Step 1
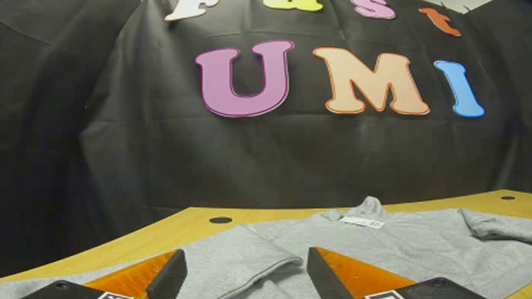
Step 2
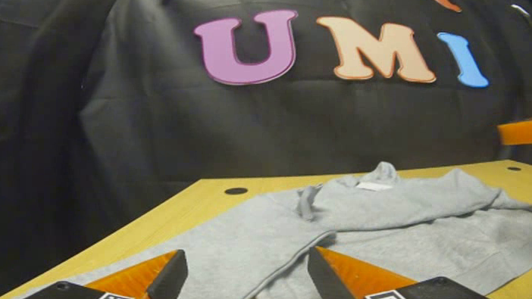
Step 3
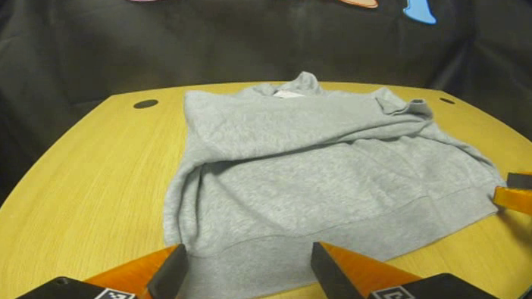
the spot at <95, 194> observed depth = 21.8 cm
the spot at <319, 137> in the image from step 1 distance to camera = 63.7 cm
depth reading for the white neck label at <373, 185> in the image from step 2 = 46.0 cm
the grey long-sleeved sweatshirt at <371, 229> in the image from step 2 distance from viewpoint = 26.9 cm
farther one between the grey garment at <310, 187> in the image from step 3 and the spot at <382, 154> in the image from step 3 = the spot at <382, 154> in the image from step 3
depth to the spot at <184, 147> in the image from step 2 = 66.3 cm
